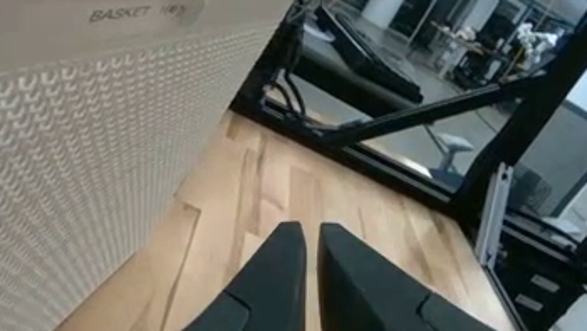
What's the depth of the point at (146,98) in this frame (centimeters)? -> The camera is 19.4 centimeters from the point at (146,98).
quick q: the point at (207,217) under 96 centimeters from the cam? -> yep
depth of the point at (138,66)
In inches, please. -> The camera is 6.6 inches from the point at (138,66).
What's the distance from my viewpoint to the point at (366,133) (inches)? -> I'd estimate 33.9 inches.
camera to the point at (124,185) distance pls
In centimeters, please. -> Maybe 24.7 centimeters.
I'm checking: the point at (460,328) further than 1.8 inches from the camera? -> yep
